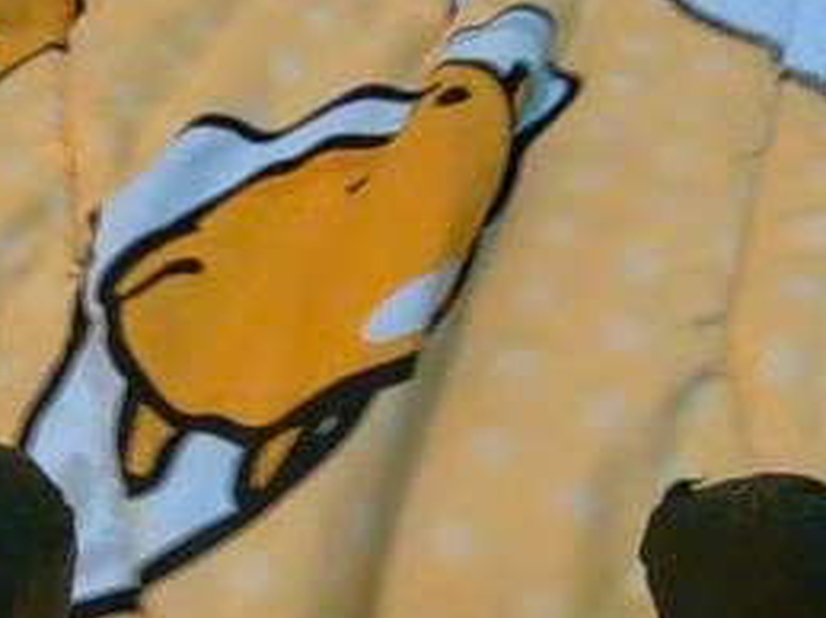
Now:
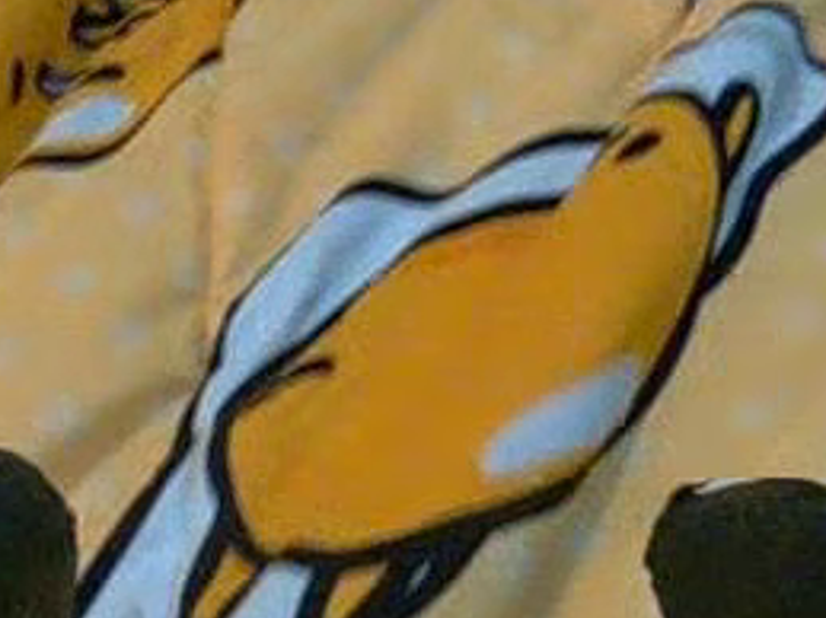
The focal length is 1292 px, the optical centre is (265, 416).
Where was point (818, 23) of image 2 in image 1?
[565, 21]
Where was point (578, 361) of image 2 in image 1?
[423, 262]
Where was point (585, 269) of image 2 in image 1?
[409, 191]
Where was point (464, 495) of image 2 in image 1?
[346, 369]
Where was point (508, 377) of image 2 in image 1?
[358, 274]
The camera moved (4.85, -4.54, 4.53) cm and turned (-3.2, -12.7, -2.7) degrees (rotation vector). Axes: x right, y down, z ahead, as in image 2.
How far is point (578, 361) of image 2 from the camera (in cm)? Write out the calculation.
Match in image 1: (423, 262)
Lens distortion: small
With the camera's turn undone = (423, 262) rotated by (3.2, 12.7, 2.7) degrees = (739, 193)
Shift in y = 193 − 361 = -168 px
Pixels from centre = 193 − 416 = -223 px
Depth = (focal length × move down − pixels from centre × move ahead) ÷ shift = (1292 × (-4.54) − (-223) × 4.53) ÷ (-168) = (-5865.68 − (-1010.19)) ÷ (-168) = -4855.49 ÷ (-168) = 28.9 cm
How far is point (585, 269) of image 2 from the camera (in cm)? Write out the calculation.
Match in image 1: (409, 191)
Lens distortion: small
With the camera's turn undone = (409, 191) rotated by (3.2, 12.7, 2.7) degrees = (728, 116)
Shift in y = 116 − 269 = -153 px
Pixels from centre = 116 − 416 = -300 px
Depth = (focal length × move down − pixels from centre × move ahead) ÷ shift = (1292 × (-4.54) − (-300) × 4.53) ÷ (-153) = (-5865.68 − (-1359)) ÷ (-153) = -4506.68 ÷ (-153) = 29.5 cm
